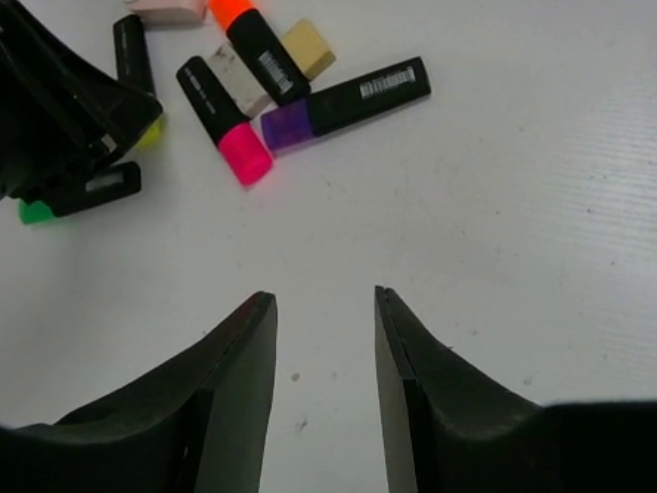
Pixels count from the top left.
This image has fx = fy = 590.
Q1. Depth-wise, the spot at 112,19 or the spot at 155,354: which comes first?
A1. Between the spot at 112,19 and the spot at 155,354, the lens is nearest to the spot at 155,354.

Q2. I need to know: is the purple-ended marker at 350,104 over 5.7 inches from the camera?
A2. yes

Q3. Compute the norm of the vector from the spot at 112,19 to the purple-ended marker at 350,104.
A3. Going straight from the spot at 112,19 to the purple-ended marker at 350,104 covers 9.3 inches.

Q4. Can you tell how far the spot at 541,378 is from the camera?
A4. From the lens, the spot at 541,378 is about 11.3 inches away.

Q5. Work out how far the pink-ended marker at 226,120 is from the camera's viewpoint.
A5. From the viewpoint of this photo, the pink-ended marker at 226,120 is 14.7 inches away.

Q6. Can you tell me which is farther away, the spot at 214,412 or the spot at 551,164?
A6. Of the spot at 214,412 and the spot at 551,164, the one farther from the camera is the spot at 551,164.

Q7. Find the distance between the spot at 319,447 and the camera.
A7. In camera coordinates, the spot at 319,447 has a depth of 13.0 inches.

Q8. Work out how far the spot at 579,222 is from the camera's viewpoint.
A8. The spot at 579,222 is at a depth of 11.4 inches.

